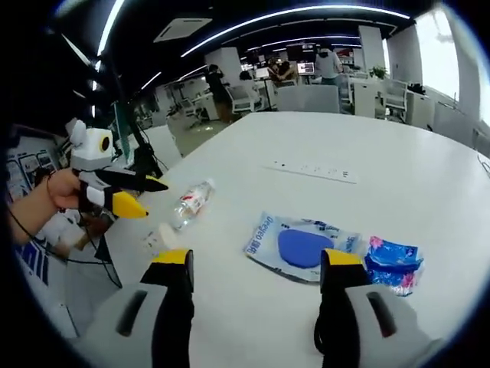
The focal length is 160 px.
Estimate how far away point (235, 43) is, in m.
4.268
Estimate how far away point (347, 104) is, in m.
2.331
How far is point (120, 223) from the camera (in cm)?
45.9
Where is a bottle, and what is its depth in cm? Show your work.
Location: (191, 202)
Edge pixels: (183, 194), (199, 210)
Span in pixels = √((199 − 183)² + (210 − 194)²) = 23 px
True span ≈ 6.0 cm
Distance = focal length × true span ÷ span in pixels = 160 × 6.0 ÷ 23 = 41.7 cm
